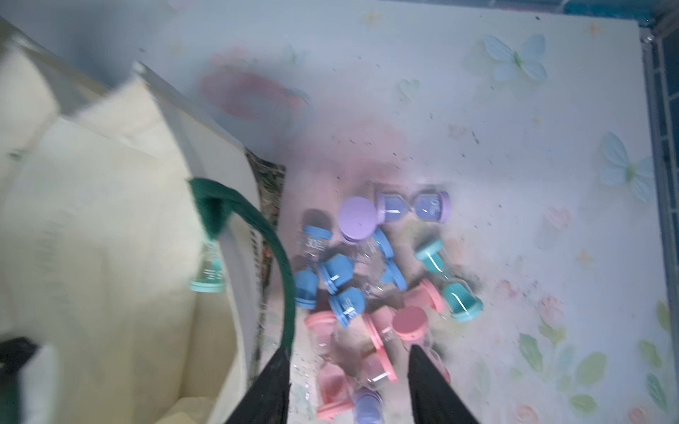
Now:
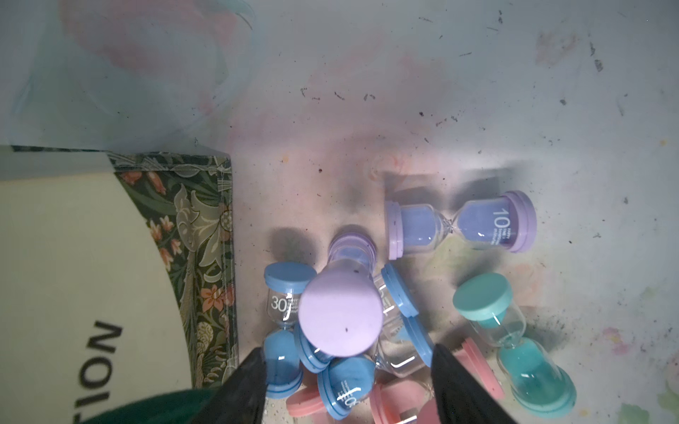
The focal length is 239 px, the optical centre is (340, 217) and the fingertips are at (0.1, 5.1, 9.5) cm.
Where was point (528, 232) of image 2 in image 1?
[448, 210]
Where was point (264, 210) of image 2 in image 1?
[301, 198]
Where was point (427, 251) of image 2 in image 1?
[397, 220]
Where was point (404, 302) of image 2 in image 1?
[386, 246]
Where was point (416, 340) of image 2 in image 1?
[394, 271]
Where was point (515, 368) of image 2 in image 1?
[449, 295]
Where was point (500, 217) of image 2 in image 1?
[434, 200]
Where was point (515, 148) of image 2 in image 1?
[443, 175]
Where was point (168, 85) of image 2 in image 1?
[257, 125]
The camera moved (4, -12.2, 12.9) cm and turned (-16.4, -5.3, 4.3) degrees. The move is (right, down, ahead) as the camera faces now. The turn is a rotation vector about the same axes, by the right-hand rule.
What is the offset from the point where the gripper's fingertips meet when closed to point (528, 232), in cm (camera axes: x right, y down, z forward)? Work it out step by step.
Same point in image 1: (448, 210)
Lens distortion: small
Without the rotation = (448, 210) rotated by (16.4, 5.3, -4.3) degrees = (480, 127)
Disparity in y = 127 - 232 = -105 px
Pixels from centre = 127 - 217 = -90 px
Depth = (focal length * move down - pixels from centre * move ahead) / disparity = (239 * (-12.2) - (-90) * 12.9) / (-105) = (-2915.8 - (-1161)) / (-105) = -1754.8 / (-105) = 16.7 cm
Right of the camera = (x - centre x) * depth / focal length = (528 - 340) * 16.7 / 239 = 13.1 cm
Down from the camera = (y - centre y) * depth / focal length = (232 - 217) * 16.7 / 239 = 1.0 cm
Offset = (right, down, depth) - fingertips = (13.1, 1.0, 16.7) - (0.1, 5.1, 9.5) = (13.0, -4.1, 7.2) cm
Between the fingers? no
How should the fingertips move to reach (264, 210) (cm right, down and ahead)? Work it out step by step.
Same point in image 1: (301, 198)
Lens distortion: small
Without the rotation = (301, 198) rotated by (16.4, 5.3, -4.3) degrees = (318, 129)
Disparity in y = 129 - 210 = -81 px
Pixels from centre = 129 - 217 = -88 px
Depth = (focal length * move down - pixels from centre * move ahead) / disparity = (239 * (-12.2) - (-88) * 12.9) / (-81) = (-2915.8 - (-1135.2)) / (-81) = -1780.6 / (-81) = 22.0 cm
Right of the camera = (x - centre x) * depth / focal length = (264 - 340) * 22.0 / 239 = -7.0 cm
Down from the camera = (y - centre y) * depth / focal length = (210 - 217) * 22.0 / 239 = -0.6 cm
Offset = (right, down, depth) - fingertips = (-7.0, -0.6, 22.0) - (0.1, 5.1, 9.5) = (-7.1, -5.7, 12.5) cm
Between the fingers? no
